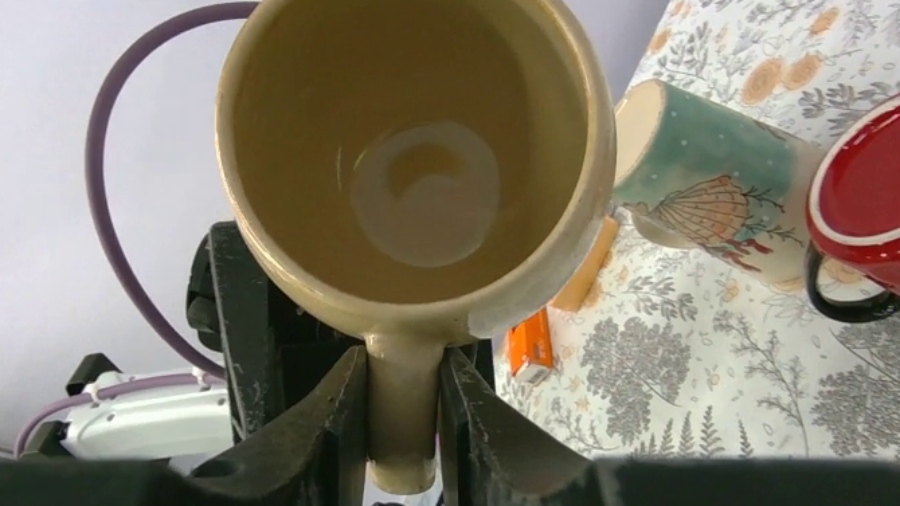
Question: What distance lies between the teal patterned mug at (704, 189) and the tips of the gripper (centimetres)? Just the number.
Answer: 27

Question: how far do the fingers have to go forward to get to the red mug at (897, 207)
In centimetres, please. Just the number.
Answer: 9

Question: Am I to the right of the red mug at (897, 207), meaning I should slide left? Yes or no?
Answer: no

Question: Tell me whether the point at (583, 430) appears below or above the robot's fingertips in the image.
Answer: below

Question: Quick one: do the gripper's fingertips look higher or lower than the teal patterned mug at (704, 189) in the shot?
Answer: lower

